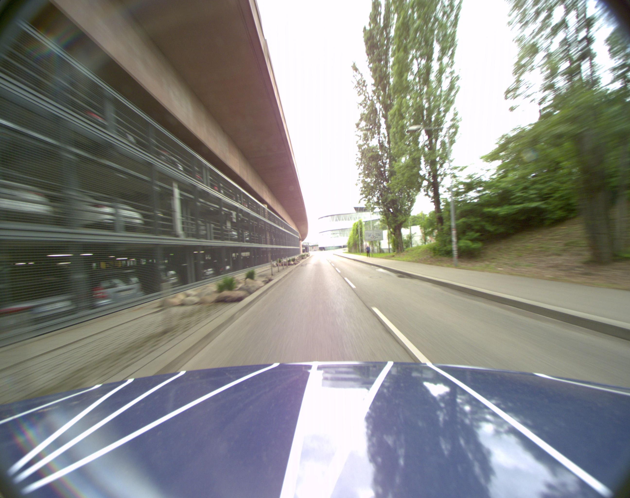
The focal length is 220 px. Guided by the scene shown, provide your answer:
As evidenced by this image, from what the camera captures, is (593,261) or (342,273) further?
(342,273)

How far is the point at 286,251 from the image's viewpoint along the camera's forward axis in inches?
1303

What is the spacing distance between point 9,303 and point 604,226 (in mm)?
15744

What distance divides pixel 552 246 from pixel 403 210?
50.9ft

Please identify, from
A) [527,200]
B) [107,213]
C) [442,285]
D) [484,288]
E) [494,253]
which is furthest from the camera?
[494,253]

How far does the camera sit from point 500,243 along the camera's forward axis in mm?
14239

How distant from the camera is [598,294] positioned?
592 centimetres

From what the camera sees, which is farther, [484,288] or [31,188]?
[484,288]

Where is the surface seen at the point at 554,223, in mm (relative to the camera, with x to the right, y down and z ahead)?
(12665, -1503, 11754)

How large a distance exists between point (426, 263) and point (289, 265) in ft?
39.2

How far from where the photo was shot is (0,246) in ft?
12.0

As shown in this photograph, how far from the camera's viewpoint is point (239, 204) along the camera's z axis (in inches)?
586

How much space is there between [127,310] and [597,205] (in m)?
15.4

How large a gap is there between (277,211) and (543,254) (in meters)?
29.2

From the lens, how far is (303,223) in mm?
72758

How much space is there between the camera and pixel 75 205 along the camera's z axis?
5.05 meters

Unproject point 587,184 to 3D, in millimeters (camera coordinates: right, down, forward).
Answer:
(9562, -2358, 7811)

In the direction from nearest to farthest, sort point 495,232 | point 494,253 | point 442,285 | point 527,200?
1. point 442,285
2. point 527,200
3. point 494,253
4. point 495,232

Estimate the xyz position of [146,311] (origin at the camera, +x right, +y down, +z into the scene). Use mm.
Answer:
(-5010, 1758, 6520)

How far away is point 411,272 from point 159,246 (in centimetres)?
1201

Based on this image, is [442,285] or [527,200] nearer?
[442,285]

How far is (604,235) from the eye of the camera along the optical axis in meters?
7.68

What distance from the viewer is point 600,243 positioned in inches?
304
